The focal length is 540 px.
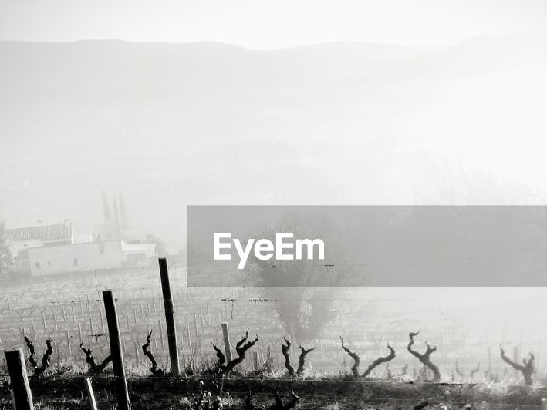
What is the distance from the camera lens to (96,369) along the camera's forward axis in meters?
16.0

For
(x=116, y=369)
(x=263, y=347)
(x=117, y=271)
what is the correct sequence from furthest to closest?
(x=117, y=271) > (x=263, y=347) > (x=116, y=369)

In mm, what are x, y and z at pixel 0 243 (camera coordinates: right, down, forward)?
(-33653, 5262, 71511)

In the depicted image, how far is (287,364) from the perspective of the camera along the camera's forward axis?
14760mm

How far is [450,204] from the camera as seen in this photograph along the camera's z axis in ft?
171

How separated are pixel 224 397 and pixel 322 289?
967 inches

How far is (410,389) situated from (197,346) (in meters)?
17.0

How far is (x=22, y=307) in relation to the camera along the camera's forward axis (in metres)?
49.2

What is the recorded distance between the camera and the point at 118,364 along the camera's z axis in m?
10.2

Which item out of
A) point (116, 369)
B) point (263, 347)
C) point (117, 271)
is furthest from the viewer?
point (117, 271)

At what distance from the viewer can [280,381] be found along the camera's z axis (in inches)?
525

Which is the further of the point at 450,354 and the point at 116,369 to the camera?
the point at 450,354

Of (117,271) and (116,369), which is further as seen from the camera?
(117,271)

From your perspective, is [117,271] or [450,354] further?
[117,271]

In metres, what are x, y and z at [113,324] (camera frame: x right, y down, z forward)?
(-2.93, 2.27, 10.25)

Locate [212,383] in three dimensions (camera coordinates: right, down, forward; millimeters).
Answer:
(-1515, 4592, 13676)

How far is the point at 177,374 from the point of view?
47.3 feet

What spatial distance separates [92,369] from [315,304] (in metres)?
22.1

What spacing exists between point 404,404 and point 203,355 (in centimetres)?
1655

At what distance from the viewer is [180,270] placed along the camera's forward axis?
6979 centimetres

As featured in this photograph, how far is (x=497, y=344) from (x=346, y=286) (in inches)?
462

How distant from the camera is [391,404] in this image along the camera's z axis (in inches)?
457

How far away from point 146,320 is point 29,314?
1115cm
